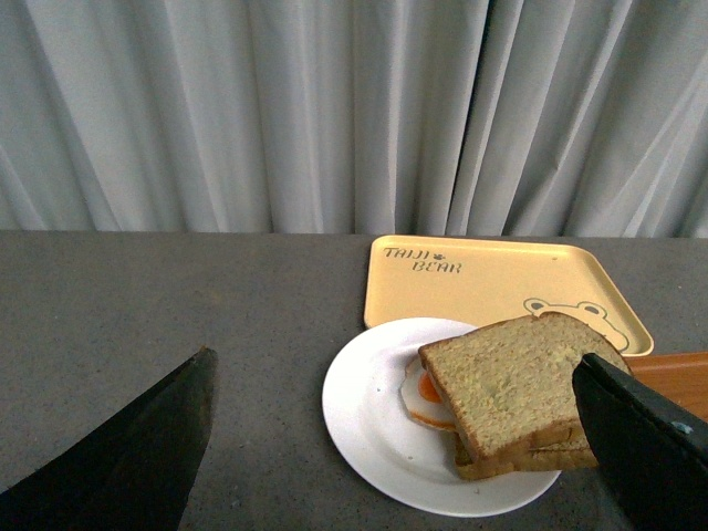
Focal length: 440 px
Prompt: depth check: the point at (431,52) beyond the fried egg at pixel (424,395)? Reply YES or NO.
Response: YES

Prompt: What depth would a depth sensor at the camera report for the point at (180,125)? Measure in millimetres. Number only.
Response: 578

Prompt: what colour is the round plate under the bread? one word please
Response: white

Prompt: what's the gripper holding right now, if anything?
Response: it isn't gripping anything, its jaws are wide open.

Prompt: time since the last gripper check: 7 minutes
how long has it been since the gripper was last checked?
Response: 7 minutes

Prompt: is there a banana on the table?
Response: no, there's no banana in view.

